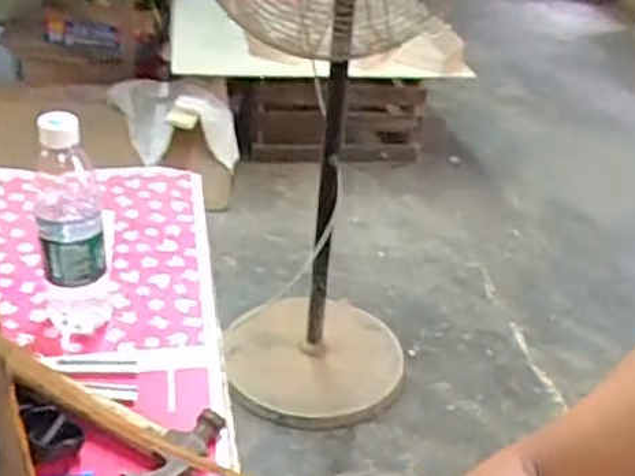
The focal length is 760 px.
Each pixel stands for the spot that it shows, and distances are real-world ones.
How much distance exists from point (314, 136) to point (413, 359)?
3.157 ft

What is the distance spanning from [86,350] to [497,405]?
106.3 cm

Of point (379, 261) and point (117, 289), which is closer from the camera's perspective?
point (117, 289)

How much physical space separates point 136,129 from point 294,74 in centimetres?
49.1

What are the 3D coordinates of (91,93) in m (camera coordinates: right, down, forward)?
(-0.721, -0.459, 2.426)

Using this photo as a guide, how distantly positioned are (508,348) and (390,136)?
105.3 cm

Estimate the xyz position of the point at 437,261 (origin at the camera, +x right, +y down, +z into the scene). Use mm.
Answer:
(317, 64, 2015)

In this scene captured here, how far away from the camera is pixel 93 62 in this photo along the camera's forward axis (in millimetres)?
2538

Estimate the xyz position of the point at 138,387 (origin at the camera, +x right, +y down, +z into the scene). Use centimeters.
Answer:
(-16.8, 14.1, 71.8)

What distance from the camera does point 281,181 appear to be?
7.793 feet

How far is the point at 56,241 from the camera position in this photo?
0.71 metres

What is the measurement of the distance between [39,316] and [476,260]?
142.3 cm

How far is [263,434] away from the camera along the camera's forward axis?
1.54 m

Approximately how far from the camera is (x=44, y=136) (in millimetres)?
672

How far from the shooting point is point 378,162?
2568 mm

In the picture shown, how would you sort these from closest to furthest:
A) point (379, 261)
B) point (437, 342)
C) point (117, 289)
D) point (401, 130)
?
point (117, 289) < point (437, 342) < point (379, 261) < point (401, 130)

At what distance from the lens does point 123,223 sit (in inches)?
36.99

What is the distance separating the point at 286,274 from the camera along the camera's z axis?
1.98m

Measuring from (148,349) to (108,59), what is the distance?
79.12 inches

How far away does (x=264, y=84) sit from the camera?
7.535ft

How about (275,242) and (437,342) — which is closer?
(437,342)

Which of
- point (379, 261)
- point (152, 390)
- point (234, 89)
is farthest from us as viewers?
point (234, 89)

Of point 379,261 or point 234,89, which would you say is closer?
point 379,261
